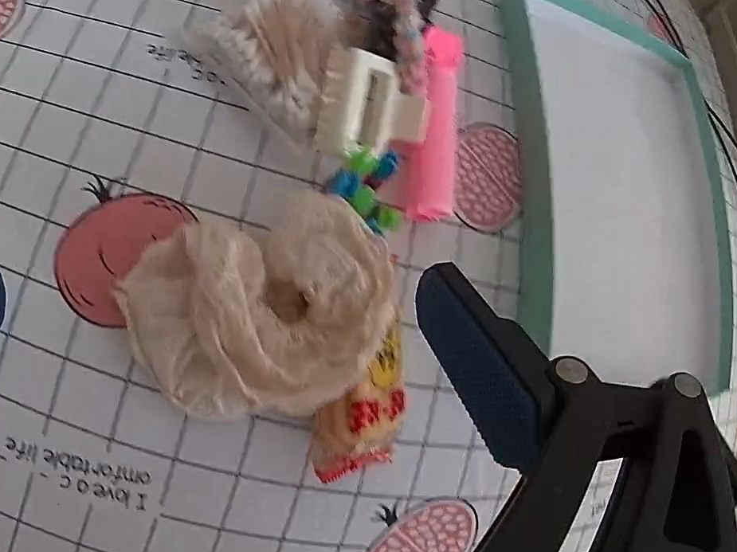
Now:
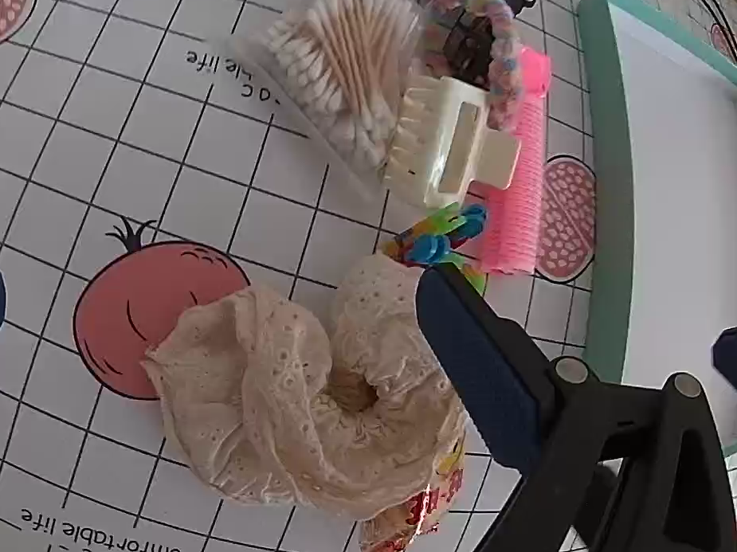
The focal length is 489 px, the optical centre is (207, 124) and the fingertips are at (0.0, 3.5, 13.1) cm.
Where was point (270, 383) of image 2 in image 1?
[213, 286]
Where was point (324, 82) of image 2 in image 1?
[257, 61]
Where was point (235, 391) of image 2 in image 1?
[187, 304]
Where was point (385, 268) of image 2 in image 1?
[307, 198]
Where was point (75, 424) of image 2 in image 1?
[54, 353]
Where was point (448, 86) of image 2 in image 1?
[357, 56]
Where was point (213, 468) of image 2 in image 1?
[173, 379]
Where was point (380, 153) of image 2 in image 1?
[306, 116]
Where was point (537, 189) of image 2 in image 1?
[451, 145]
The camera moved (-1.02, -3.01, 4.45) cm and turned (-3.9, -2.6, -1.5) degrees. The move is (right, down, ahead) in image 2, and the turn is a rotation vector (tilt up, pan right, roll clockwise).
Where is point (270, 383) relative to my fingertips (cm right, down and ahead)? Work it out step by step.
Match in image 1: (213, 286)
Lens distortion: too large to triangulate
Depth by eye ≈ 12.9 cm
Right of the camera ≈ 1.9 cm
Down from the camera ≈ 7.7 cm
Offset = (right, down, depth) - fingertips = (1.9, 7.7, 12.9) - (0.0, 3.5, 13.1) = (1.9, 4.2, -0.2) cm
If I closed now, would that point be between the fingertips? no
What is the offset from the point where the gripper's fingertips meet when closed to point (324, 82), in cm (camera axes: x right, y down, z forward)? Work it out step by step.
Match in image 1: (257, 61)
Lens distortion: small
Corrected for the turn = (257, 61) rotated by (3.9, 2.6, 1.5) degrees = (282, 28)
Parallax in y = 28 - 82 = -54 px
Pixels from centre = 28 - 124 = -96 px
Depth = (focal length · move down - pixels from centre · move ahead) / parallax = (489 · (-3.01) - (-96) · 4.45) / (-54) = (-1471.89 - (-427.2)) / (-54) = -1044.69 / (-54) = 19.3 cm
Right of the camera = (x - centre x) · depth / focal length = (324 - 207) · 19.3 / 489 = 4.6 cm
Down from the camera = (y - centre y) · depth / focal length = (82 - 124) · 19.3 / 489 = -1.7 cm
Offset = (right, down, depth) - fingertips = (4.6, -1.7, 19.3) - (0.0, 3.5, 13.1) = (4.6, -5.2, 6.2) cm
If I closed now, would that point be between the fingertips? no
